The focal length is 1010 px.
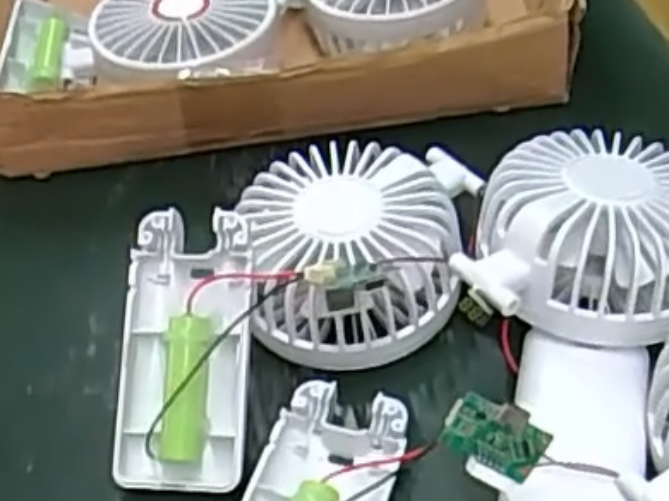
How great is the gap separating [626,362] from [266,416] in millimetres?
127

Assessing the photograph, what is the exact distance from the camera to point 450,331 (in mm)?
383

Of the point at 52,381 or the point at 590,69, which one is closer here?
the point at 52,381

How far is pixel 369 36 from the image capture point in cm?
46.3

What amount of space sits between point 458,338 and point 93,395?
139 mm

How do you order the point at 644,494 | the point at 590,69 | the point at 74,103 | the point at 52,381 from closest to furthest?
the point at 644,494
the point at 52,381
the point at 74,103
the point at 590,69

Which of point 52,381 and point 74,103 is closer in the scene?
point 52,381

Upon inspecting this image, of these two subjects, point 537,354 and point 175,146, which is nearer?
point 537,354

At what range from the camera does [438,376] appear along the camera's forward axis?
382 millimetres

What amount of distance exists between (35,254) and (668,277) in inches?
10.26

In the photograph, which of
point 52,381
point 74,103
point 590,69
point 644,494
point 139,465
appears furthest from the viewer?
point 590,69

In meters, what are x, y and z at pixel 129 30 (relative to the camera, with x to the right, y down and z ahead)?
(-0.096, -0.104, 0.469)

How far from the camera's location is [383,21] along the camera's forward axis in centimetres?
45.7

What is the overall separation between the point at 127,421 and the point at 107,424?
0.02 metres

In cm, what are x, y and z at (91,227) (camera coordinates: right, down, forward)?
(-10.7, -1.0, 44.8)

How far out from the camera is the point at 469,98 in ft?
1.48

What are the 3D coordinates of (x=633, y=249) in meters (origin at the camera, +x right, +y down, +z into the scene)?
(0.102, 0.000, 0.342)

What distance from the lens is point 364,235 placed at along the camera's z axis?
0.36 metres

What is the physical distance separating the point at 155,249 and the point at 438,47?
15.0cm

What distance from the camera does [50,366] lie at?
0.40 m

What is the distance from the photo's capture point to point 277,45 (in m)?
0.51

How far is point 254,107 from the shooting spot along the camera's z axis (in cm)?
43.9

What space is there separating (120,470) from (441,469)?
10.8 centimetres
